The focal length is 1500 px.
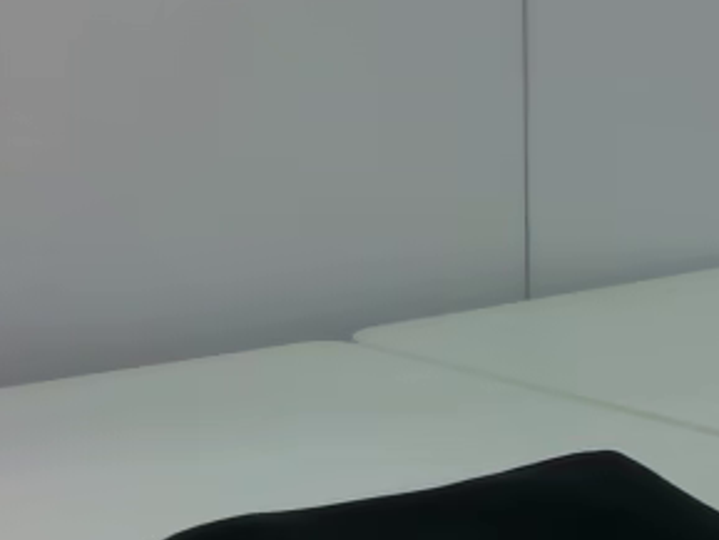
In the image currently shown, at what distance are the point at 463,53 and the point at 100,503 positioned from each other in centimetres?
51.0

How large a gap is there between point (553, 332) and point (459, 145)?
0.168 meters

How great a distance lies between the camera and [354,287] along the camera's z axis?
100.8cm

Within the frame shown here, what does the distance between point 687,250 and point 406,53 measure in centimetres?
29.7

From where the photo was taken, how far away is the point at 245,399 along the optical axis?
0.777 metres

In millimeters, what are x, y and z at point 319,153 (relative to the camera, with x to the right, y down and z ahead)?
(-25, -75, 981)

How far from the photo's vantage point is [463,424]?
2.322 ft

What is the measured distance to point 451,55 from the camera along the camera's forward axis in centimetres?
102.0

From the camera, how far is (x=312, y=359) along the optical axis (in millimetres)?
870

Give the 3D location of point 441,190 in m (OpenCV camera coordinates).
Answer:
(0.056, -0.054, 1.031)

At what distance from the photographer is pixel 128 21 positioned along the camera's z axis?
906 mm

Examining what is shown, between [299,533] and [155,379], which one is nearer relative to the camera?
[299,533]

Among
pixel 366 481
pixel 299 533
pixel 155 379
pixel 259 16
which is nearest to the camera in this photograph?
pixel 299 533

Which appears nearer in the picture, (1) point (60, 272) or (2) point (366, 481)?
(2) point (366, 481)

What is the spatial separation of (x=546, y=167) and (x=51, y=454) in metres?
0.498

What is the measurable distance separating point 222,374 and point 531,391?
0.177 m

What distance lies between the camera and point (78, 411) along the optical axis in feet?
2.511

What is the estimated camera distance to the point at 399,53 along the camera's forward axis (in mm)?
1000

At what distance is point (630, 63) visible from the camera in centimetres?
109.8

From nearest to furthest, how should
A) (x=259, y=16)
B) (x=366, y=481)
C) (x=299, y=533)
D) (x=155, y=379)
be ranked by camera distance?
(x=299, y=533)
(x=366, y=481)
(x=155, y=379)
(x=259, y=16)

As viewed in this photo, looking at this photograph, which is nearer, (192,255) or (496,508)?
(496,508)

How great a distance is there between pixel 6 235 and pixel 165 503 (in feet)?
1.080

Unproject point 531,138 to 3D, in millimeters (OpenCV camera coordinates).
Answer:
(121, -93, 1064)
